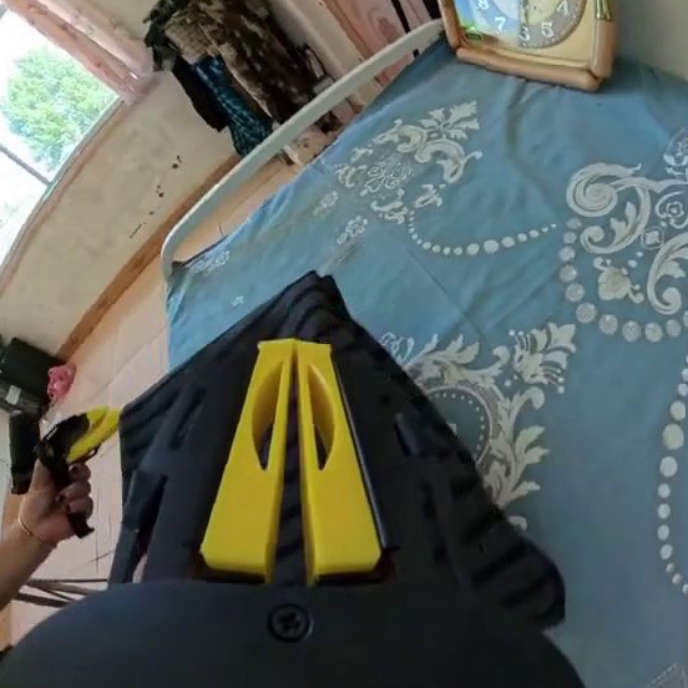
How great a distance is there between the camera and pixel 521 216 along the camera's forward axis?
1.299 feet

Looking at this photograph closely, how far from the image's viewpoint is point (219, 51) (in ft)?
4.589

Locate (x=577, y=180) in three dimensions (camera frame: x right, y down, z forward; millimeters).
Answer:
(303, -205, 370)

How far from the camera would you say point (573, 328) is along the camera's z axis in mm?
309

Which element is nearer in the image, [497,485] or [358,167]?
[497,485]

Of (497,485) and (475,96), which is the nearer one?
(497,485)

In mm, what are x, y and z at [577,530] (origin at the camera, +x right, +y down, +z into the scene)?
(196, 147, 230)

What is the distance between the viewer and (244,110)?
1.822 m

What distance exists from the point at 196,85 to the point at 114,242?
66.45 inches

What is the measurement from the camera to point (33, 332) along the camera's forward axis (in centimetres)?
287.9

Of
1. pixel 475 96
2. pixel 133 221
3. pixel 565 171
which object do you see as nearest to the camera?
pixel 565 171

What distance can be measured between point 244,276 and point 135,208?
9.193ft

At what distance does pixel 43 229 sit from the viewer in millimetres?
2349

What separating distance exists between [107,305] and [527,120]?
12.501ft

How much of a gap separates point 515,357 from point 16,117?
3769 mm

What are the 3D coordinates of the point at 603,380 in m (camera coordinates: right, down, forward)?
(0.238, 0.031, 0.273)

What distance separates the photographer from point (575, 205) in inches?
14.18

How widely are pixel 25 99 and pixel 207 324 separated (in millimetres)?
3267

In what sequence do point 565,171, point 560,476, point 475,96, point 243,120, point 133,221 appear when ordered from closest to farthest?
point 560,476, point 565,171, point 475,96, point 243,120, point 133,221

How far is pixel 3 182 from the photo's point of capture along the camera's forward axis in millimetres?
2007

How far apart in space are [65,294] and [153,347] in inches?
71.24

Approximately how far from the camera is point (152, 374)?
1916 mm

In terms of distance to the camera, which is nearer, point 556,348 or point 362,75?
point 556,348
